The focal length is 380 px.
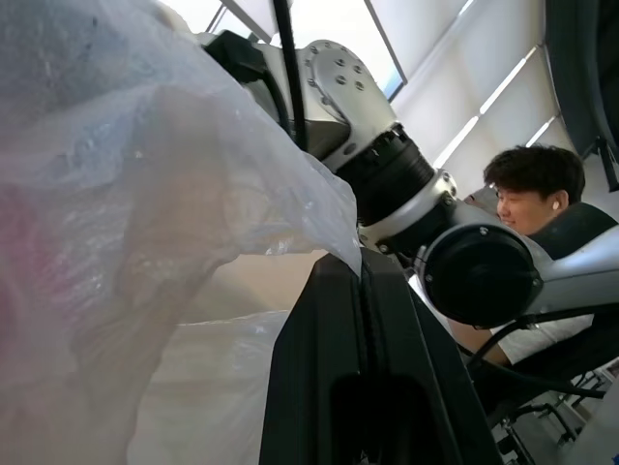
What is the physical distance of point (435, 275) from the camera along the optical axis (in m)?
0.215

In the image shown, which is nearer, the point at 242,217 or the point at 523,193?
the point at 242,217

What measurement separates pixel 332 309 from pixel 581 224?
0.255 m

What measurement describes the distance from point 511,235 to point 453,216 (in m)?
0.034

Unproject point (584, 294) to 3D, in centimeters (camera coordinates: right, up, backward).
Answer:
(17.1, -3.8, -23.6)

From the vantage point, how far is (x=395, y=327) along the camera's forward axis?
6.5cm

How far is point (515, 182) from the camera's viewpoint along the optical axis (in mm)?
913

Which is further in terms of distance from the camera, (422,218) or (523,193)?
(523,193)

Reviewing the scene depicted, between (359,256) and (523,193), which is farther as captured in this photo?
(523,193)

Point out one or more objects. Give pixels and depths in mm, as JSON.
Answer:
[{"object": "person", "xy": [526, 199], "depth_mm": 906}]

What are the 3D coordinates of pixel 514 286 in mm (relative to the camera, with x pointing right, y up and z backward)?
(114, -29, -214)

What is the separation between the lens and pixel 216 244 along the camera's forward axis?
113 millimetres

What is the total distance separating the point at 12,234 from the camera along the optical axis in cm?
10.9

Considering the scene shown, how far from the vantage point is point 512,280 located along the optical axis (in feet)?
0.697

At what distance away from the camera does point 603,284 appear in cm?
23.3

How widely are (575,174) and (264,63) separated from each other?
3.197 feet

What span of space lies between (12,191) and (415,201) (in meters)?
0.188

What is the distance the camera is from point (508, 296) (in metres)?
0.216
